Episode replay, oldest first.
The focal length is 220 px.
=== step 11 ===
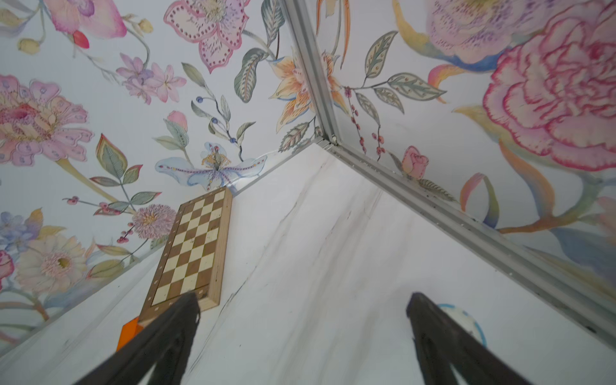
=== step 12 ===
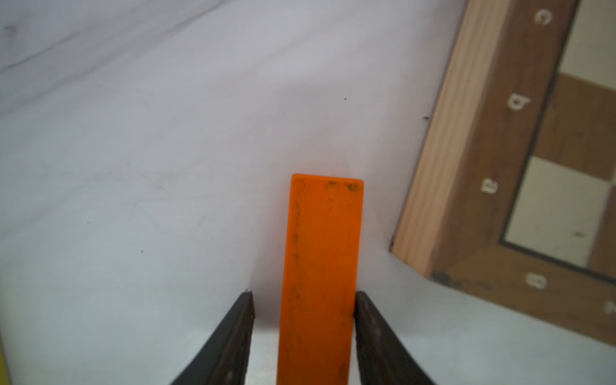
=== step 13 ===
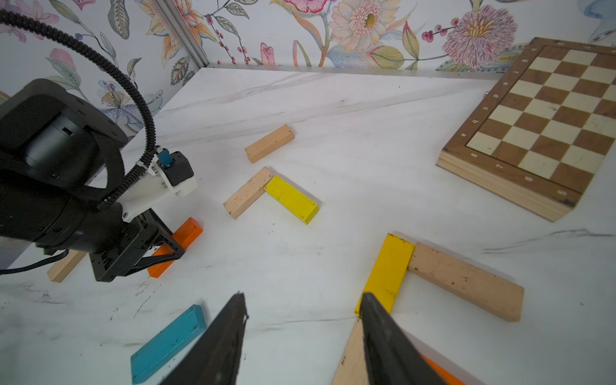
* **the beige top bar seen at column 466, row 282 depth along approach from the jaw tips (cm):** 8
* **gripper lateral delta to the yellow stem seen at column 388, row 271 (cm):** right by 9
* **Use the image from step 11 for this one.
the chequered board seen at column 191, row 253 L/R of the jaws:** left
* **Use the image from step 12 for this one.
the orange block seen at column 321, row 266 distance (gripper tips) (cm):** 3
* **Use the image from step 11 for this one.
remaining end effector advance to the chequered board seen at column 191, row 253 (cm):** 22
